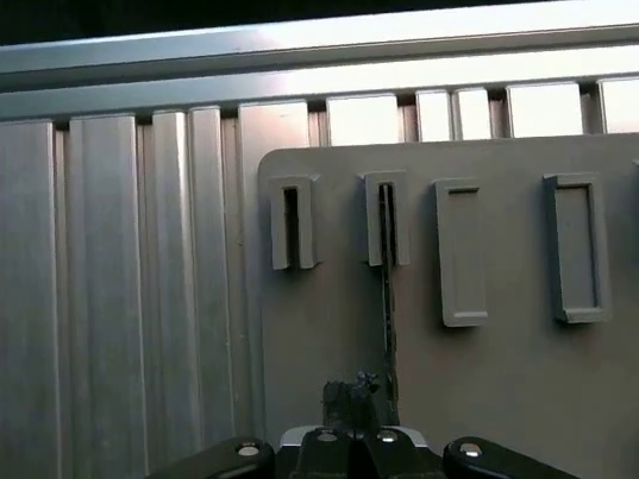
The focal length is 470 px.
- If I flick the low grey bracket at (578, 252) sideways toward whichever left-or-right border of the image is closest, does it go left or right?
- Right
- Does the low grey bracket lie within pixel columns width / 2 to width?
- Yes
